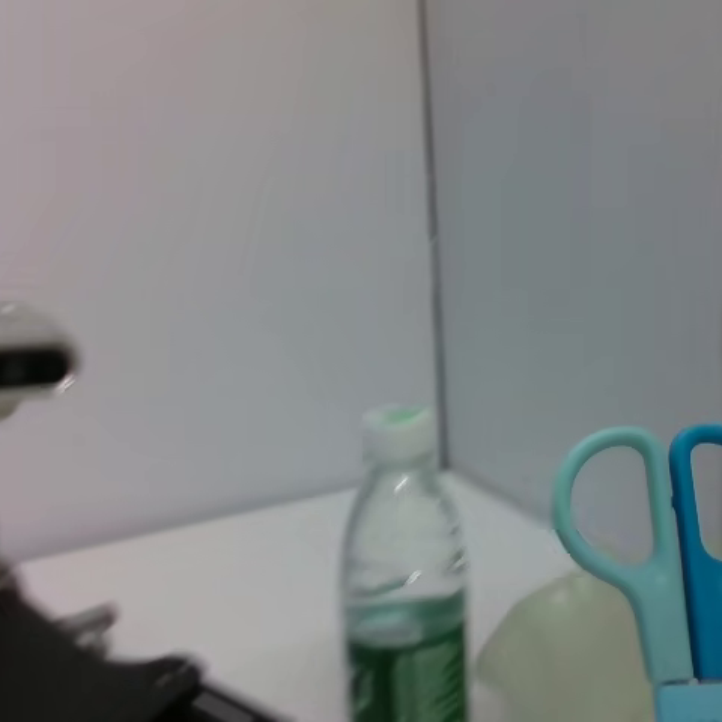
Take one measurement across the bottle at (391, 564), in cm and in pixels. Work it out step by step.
True size ≈ 5.7 cm
Edges: (342, 564), (465, 564)
Apparent size = 465 - 342 = 123 px
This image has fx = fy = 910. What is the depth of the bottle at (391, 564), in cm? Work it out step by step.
Depth = focal length × true size / apparent size = 910 × 5.7 / 123 = 42.2 cm
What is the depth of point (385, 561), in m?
0.408
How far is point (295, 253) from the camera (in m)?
0.838
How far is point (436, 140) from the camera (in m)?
0.868
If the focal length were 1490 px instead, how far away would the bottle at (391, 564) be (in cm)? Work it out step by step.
Depth = focal length × true size / apparent size = 1490 × 5.7 / 123 = 69.0 cm
